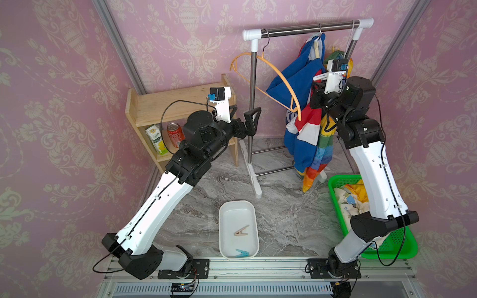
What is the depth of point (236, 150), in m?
0.96
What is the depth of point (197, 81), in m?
0.96
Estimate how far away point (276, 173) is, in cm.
104.4
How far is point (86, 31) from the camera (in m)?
0.65
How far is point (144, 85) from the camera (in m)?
0.98
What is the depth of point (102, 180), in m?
0.73
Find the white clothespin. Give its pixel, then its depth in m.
(226, 231), 0.852 m
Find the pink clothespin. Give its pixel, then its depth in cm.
(239, 233), 83.8 cm
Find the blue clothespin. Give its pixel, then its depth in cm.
(242, 254), 78.8 cm
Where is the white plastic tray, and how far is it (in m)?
(239, 229), 0.852 m
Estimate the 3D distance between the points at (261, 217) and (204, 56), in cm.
81.0
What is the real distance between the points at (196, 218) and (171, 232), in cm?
12.4
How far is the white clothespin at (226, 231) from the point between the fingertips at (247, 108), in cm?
57.9
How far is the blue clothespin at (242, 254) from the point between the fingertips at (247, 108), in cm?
60.9
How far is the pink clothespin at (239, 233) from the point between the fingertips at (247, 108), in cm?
56.7
